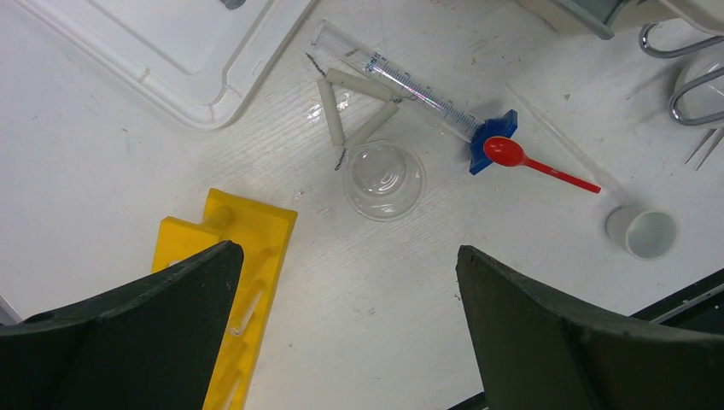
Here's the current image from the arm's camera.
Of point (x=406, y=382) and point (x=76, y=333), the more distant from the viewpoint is point (x=406, y=382).
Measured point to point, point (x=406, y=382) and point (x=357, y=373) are 5 cm apart.
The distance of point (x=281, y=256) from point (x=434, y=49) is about 22 cm.
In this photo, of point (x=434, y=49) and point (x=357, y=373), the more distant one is point (x=357, y=373).
